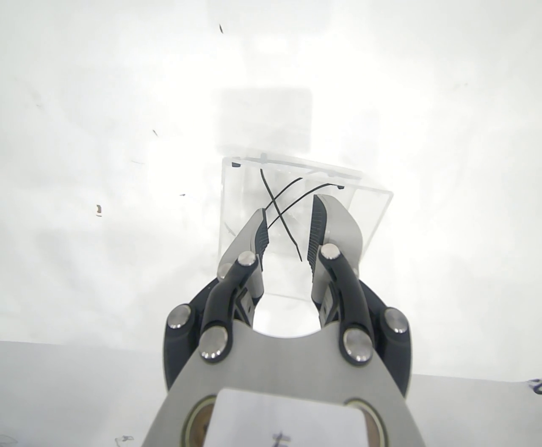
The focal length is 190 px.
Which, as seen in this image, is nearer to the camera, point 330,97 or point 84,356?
point 330,97

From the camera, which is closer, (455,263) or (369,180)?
(369,180)

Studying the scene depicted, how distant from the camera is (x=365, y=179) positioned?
0.463ft

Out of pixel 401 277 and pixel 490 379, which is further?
pixel 490 379

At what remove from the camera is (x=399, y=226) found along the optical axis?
0.516 feet

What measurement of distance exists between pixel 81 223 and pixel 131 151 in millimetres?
93

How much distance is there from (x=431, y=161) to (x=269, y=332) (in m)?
0.236

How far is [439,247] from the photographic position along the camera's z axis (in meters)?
0.164

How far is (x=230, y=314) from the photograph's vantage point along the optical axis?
0.064 m

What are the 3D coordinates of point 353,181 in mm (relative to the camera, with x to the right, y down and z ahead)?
(50, -21, 142)

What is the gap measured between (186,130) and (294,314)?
0.205m

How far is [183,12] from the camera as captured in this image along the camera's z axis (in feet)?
0.341

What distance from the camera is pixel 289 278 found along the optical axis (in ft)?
0.614

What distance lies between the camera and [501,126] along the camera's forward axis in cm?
12.2

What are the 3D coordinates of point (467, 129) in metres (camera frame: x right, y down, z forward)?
(0.118, -0.052, 0.124)

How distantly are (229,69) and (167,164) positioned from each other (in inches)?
3.15

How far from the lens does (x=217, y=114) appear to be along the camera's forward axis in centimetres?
12.6

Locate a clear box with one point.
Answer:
(371, 212)
